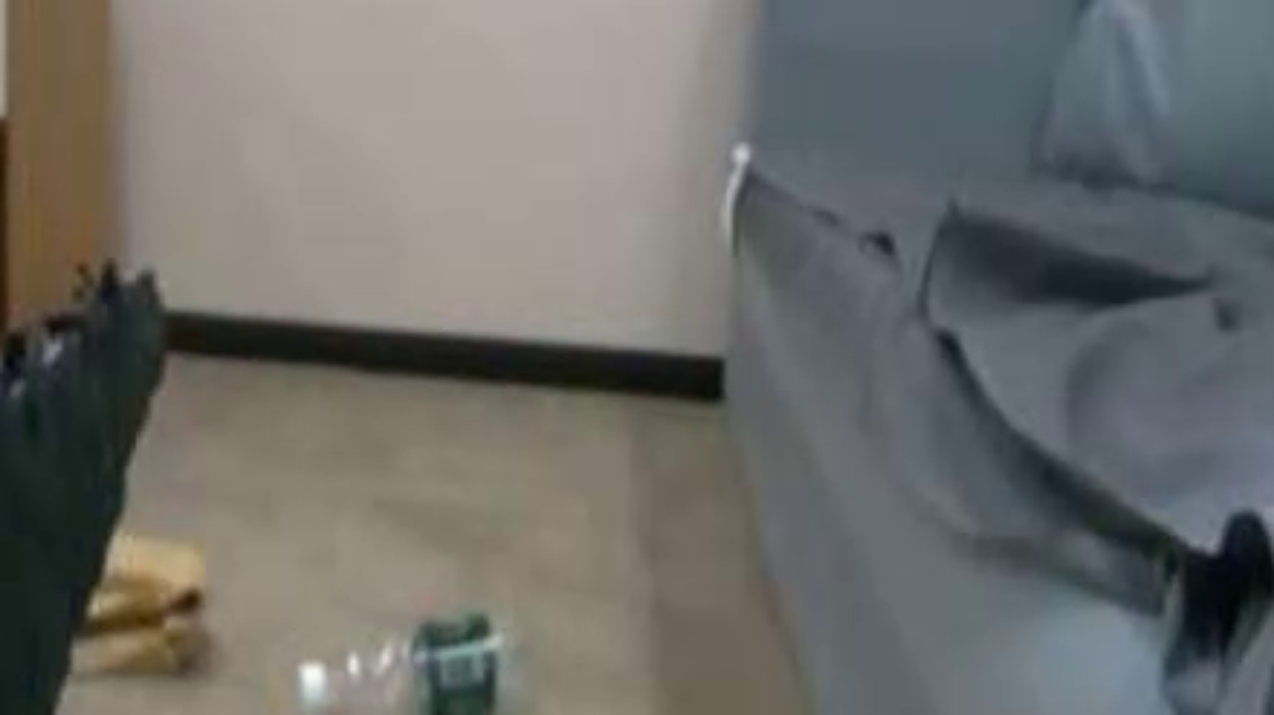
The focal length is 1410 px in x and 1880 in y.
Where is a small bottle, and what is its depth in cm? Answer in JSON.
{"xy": [435, 678], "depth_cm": 109.2}
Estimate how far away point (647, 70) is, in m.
1.883
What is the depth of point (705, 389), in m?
1.948
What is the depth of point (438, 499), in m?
1.530
